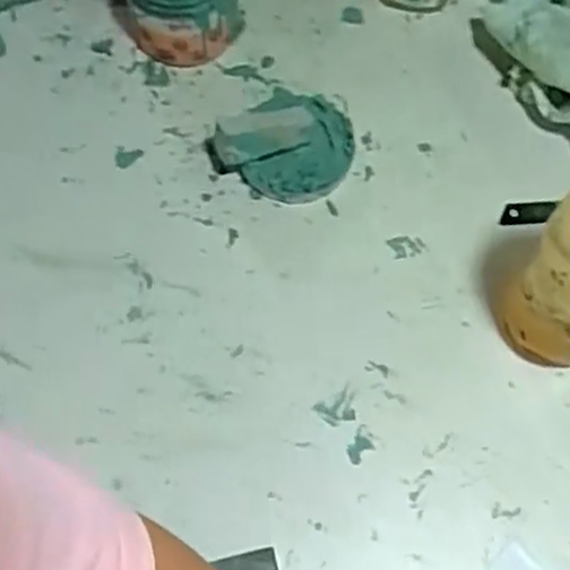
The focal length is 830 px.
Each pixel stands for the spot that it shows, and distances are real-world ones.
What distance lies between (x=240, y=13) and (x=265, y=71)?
0.177 ft

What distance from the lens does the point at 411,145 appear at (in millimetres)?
610

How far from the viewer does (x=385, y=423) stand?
52.3 cm

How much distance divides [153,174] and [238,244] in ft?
0.279

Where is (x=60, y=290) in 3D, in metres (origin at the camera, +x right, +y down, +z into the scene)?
(-0.150, 0.003, 0.551)

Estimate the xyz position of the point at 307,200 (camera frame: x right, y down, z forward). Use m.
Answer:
(0.015, -0.060, 0.588)

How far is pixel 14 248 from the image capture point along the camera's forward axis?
563mm

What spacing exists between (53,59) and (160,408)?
29.9 centimetres

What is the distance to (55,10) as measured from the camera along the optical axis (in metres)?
0.659

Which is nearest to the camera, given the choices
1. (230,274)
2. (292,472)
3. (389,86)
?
(292,472)

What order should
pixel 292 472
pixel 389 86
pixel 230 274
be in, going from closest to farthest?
pixel 292 472
pixel 230 274
pixel 389 86

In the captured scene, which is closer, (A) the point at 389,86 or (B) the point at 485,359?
(B) the point at 485,359

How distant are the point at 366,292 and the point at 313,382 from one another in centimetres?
7.4

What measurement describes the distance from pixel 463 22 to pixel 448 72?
2.02 inches

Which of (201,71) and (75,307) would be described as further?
(201,71)

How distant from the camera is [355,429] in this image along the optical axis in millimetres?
519

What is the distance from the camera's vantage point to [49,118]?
0.616 meters

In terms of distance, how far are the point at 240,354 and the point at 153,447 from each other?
8.2 centimetres

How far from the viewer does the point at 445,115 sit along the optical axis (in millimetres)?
619

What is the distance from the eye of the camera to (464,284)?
564mm

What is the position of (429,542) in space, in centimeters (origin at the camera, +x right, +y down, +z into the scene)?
(8.5, 15.1, 49.2)

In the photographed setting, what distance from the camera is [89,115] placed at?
0.619 metres
